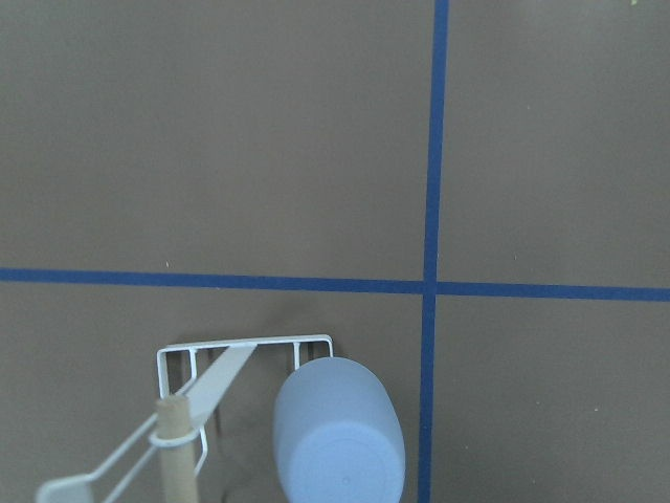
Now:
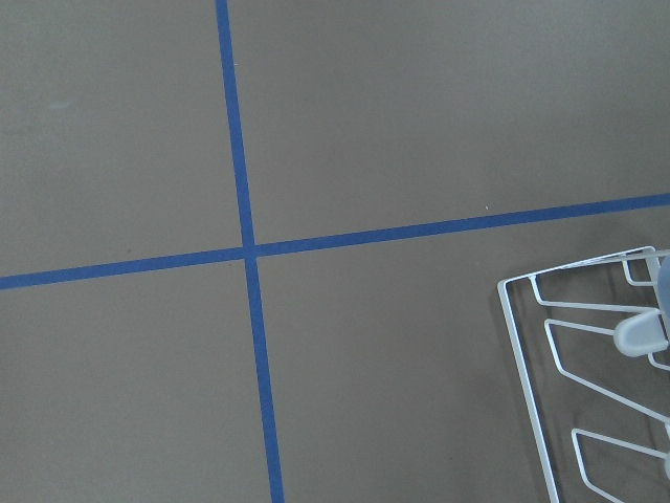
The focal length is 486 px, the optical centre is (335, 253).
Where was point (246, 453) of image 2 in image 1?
out of view
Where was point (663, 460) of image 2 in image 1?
out of view
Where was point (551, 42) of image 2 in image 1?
[270, 82]
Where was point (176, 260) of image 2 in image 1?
out of view
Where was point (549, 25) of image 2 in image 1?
[271, 61]
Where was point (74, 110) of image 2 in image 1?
out of view
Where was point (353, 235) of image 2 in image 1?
[19, 275]
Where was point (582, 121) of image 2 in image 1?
[289, 181]
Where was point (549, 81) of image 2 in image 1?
[259, 129]
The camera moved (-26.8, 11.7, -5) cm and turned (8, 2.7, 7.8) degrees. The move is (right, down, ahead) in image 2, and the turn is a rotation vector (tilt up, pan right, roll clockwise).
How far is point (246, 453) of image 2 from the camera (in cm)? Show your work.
Same point in image 1: out of view, so can't triangulate
Estimated depth ≈ 38.5 cm
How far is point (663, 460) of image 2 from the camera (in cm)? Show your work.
Same point in image 1: out of view, so can't triangulate
Estimated depth ≈ 39.0 cm
